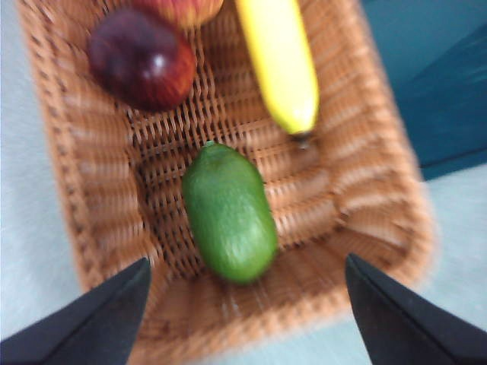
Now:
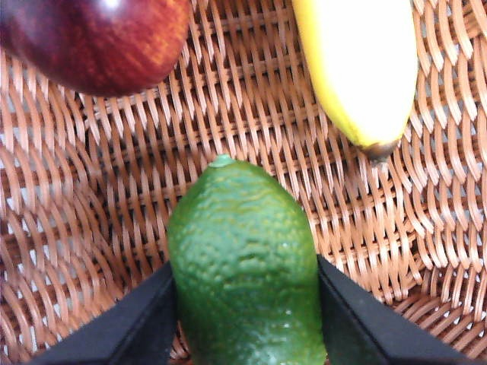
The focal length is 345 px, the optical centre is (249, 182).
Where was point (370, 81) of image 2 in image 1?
[293, 99]
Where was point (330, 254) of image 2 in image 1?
[284, 208]
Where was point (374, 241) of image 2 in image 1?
[310, 199]
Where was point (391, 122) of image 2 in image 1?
[306, 120]
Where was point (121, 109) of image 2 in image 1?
[154, 122]
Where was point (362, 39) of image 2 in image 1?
[287, 79]
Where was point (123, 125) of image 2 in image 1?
[155, 132]
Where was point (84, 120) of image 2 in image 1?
[132, 129]
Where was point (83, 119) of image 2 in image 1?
[131, 129]
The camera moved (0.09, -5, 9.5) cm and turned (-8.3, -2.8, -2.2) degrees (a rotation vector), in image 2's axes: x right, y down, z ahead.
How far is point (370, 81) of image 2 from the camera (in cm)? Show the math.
In image 1: (293, 99)
Lens distortion: small
With the camera's turn undone = (293, 99) rotated by (8.3, 2.8, 2.2) degrees = (317, 45)
Shift in x = 317 - 370 = -53 px
Pixels from centre = 317 - 249 = 68 px
Depth = (focal length · move right - pixels from centre · move ahead) / shift = (345 · 0.09 - 68 · 9.5) / (-53) = (31.05 - 646) / (-53) = -614.95 / (-53) = 11.6 cm
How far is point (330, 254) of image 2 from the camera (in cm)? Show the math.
In image 1: (284, 208)
Lens distortion: small
With the camera's turn undone = (284, 208) rotated by (8.3, 2.8, 2.2) degrees = (301, 160)
Shift in y = 160 - 254 = -94 px
Pixels from centre = 160 - 182 = -22 px
Depth = (focal length · move down - pixels from centre · move ahead) / shift = (345 · (-5) - (-22) · 9.5) / (-94) = (-1725 - (-209)) / (-94) = -1516 / (-94) = 16.1 cm
